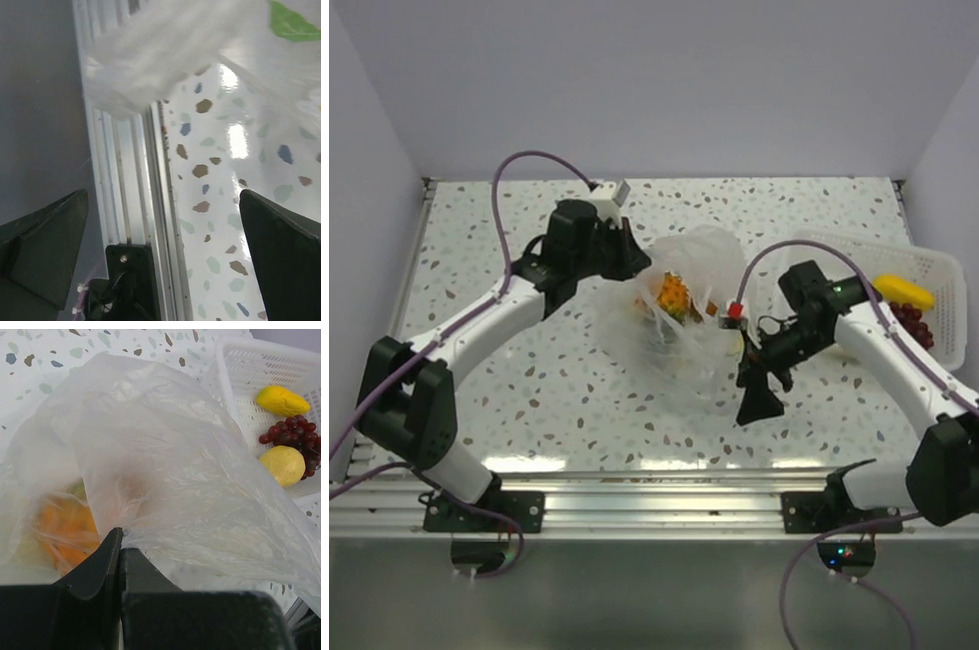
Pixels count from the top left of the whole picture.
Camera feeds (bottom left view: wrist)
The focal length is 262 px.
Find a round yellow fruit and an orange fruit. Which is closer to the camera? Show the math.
Round yellow fruit: pixel (283, 465), depth ≈ 43.8 cm
Orange fruit: pixel (62, 529), depth ≈ 27.0 cm
Comparison: 27.0 < 43.8
Answer: orange fruit
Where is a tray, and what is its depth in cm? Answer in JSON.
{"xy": [233, 369], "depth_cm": 43.8}
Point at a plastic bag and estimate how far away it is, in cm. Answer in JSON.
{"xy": [186, 463], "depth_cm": 20.9}
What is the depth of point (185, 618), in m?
0.032
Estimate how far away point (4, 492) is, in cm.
28.8
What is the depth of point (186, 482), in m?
0.198
